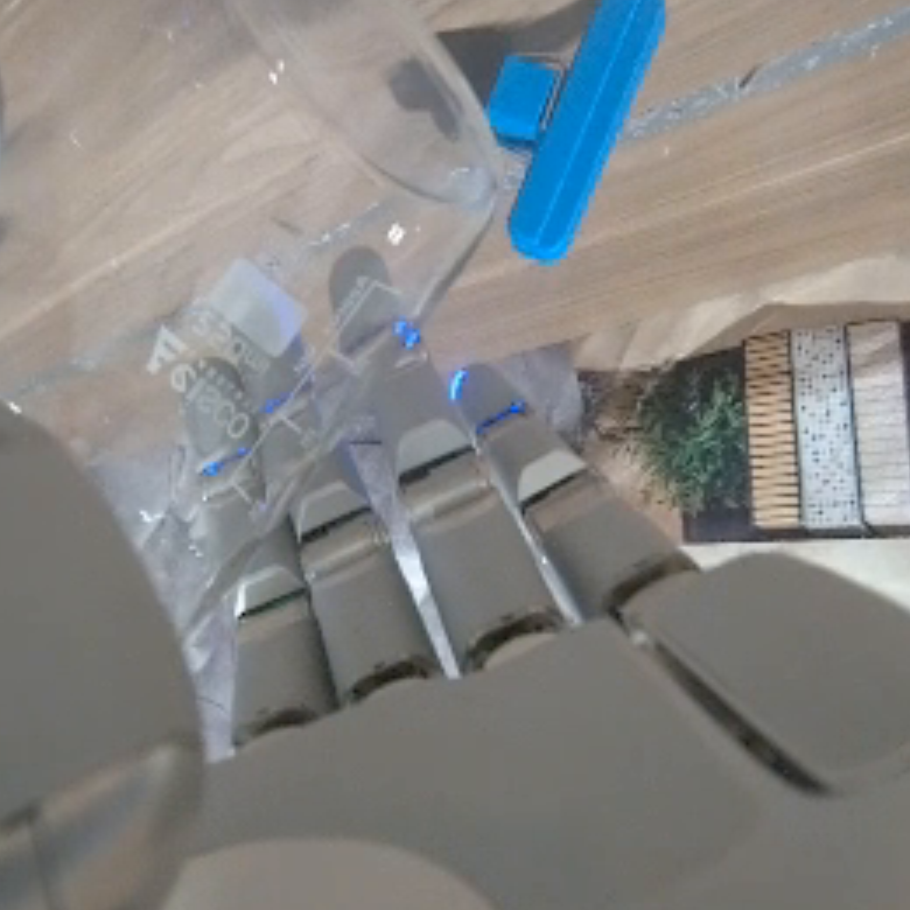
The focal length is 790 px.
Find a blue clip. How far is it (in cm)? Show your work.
Location: (568, 117)
Endpoints: (498, 78), (620, 132)
Span in the image = sqrt((620 - 498)**2 + (132 - 78)**2) = 133 px
True span ~ 3.9 cm
Distance = focal length * true span / span in the image = 790 * 3.9 / 133 = 23.2 cm
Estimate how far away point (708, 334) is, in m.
0.54
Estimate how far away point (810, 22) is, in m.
0.26
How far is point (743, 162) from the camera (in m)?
0.35
